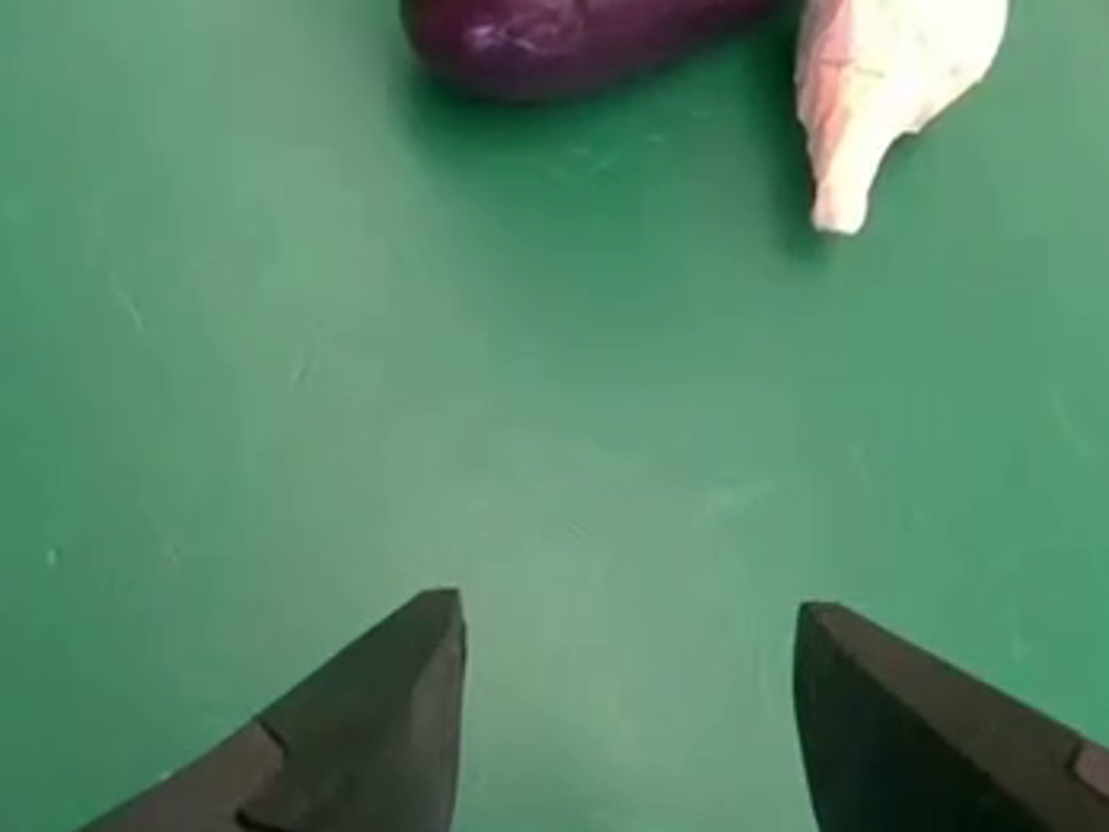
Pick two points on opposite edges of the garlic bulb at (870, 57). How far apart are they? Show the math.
Physical size: about 3.4 cm
Edge pixels: (808, 7), (939, 113)
Apparent size = sqrt((939 - 808)^2 + (113 - 7)^2) = 169 px
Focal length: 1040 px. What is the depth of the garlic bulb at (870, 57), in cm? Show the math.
Distance = focal length * physical size / apparent size = 1040 * 3.4 / 169 = 20.9 cm
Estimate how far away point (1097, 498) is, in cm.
20.1
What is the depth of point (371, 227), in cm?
19.9
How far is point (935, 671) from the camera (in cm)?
8.7
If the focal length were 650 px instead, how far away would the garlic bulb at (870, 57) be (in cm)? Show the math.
Distance = focal length * physical size / apparent size = 650 * 3.4 / 169 = 13.1 cm
